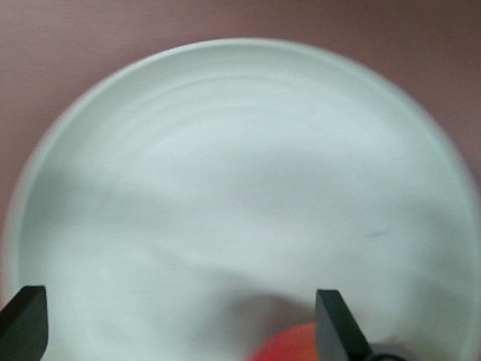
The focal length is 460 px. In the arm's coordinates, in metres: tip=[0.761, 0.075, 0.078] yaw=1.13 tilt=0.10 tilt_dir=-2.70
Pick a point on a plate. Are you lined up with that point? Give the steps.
Plate: pixel (236, 179)
Going straight down, the gripper lands at: (203, 239)
Error right in the image ≈ 0.017 m
Error up in the image ≈ 0.031 m
Image right, in the arm's axes = (cos(yaw), sin(yaw)) = (cos(1.13), sin(1.13)) = (0.427, 0.904)
Image up, in the arm's axes = (-sin(yaw), cos(yaw)) = (-0.904, 0.427)
Move = error right × image right + error up × image up = 0.017 × (0.427, 0.904) + 0.031 × (-0.904, 0.427) = (-0.021, 0.029) m
Target = tip + move = (0.761, 0.075) + (-0.021, 0.029) = (0.740, 0.104) m
Length of the move = √((-0.021)² + 0.029²) = 0.036 m
Lined up (within 0.02 m)? 0.036 ≥ 0.02, so no
